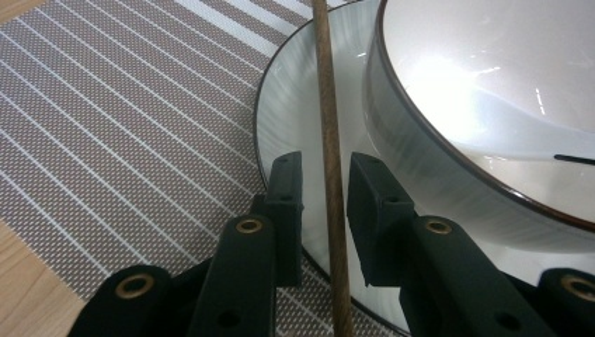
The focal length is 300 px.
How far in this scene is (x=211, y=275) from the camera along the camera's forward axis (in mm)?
57

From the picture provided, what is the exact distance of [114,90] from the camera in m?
0.167

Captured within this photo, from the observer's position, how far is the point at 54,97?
6.41 inches

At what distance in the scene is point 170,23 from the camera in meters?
0.194

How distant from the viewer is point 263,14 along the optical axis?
7.98 inches

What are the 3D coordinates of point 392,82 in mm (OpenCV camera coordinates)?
(26, -24, 83)

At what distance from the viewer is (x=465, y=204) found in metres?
0.082

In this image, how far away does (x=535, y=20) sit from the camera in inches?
4.79

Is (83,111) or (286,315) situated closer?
(286,315)

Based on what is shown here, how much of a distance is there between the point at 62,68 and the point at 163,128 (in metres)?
0.076

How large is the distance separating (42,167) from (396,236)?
0.162m

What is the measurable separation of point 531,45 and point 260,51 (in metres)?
0.136

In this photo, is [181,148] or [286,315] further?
[181,148]

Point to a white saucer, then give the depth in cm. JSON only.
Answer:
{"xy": [295, 106], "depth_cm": 14.6}

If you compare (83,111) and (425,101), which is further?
(83,111)

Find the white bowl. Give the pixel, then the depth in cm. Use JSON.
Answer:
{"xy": [484, 90], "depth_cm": 13.2}

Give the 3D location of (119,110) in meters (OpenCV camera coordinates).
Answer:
(-0.094, -0.031, 0.161)

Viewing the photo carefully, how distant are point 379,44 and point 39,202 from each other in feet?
0.515

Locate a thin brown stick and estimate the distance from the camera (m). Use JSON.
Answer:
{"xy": [327, 127], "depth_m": 0.107}

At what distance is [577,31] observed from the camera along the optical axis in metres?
0.117
